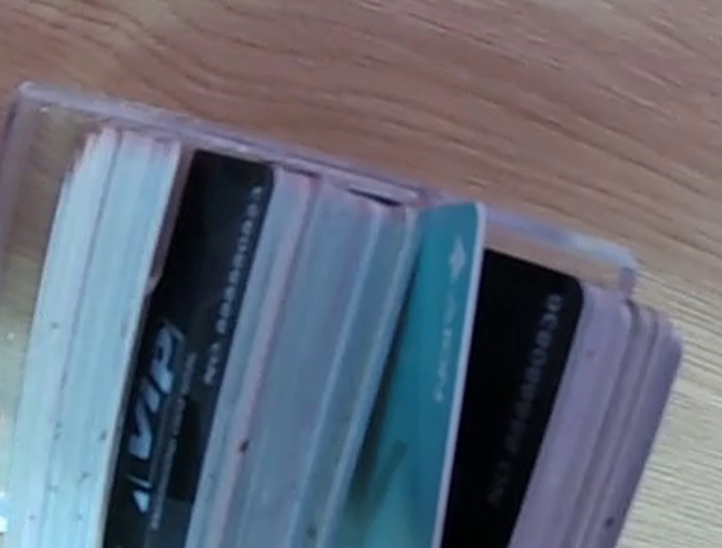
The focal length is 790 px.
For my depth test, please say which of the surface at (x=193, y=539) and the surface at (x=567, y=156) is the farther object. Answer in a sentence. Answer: I think the surface at (x=567, y=156).
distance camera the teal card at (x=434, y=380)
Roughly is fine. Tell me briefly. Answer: Approximately 9 centimetres.
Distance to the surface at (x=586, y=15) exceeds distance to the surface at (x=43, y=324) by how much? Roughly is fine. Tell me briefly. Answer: Approximately 5 centimetres.
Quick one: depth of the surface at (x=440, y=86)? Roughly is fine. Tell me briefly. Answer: Somewhere near 16 centimetres.
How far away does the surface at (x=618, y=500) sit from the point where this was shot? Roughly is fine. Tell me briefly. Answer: Maybe 9 centimetres.
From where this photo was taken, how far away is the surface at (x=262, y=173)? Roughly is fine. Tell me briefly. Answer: About 10 centimetres from the camera.
